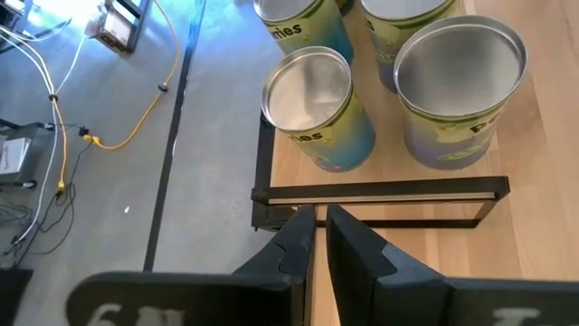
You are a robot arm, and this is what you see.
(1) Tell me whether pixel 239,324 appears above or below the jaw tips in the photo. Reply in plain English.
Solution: In the photo, pixel 239,324 is below the jaw tips.
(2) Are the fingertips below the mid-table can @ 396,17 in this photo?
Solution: Yes.
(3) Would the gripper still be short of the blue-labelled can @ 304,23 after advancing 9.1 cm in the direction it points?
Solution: Yes.
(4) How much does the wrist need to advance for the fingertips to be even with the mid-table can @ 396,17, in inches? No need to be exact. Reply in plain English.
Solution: Along the tool axis, the mid-table can @ 396,17 sits beyond the tool tip by 5 in.
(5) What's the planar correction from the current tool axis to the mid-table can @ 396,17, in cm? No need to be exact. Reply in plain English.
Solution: In the gripper frame, pointing the fingers straight at the mid-table can @ 396,17 calls for a shift of 6 cm right and 8 cm up.
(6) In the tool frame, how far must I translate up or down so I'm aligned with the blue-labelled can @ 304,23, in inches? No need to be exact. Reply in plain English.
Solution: The up/down offset of the blue-labelled can @ 304,23 from the tool axis, in the gripper's own frame, is 3 in up.
